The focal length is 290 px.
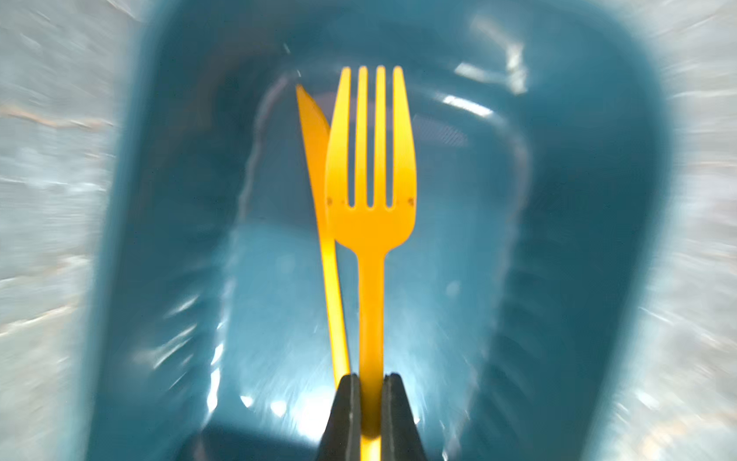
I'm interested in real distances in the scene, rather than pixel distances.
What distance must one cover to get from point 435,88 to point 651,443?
227 mm

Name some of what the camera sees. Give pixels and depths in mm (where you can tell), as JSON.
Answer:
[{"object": "fork", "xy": [371, 228], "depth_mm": 87}, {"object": "tub", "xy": [582, 200]}]

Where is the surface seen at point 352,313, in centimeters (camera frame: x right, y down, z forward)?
(-0.8, 4.0, 15.0)

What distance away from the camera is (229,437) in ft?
0.501

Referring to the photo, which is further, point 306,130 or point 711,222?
point 711,222

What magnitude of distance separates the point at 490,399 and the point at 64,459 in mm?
219

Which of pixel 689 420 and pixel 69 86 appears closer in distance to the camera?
pixel 69 86

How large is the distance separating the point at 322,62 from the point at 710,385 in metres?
0.273

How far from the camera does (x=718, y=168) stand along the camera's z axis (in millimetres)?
158

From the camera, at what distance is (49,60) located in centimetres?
13.7

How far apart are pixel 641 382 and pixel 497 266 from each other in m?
0.112

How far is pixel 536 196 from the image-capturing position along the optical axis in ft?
0.452

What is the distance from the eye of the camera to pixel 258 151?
13.7 centimetres

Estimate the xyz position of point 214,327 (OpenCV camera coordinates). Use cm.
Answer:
(-7.5, 4.4, 14.4)

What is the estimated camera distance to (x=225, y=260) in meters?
0.140

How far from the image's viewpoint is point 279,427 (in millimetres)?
155

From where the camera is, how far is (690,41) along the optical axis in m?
0.151
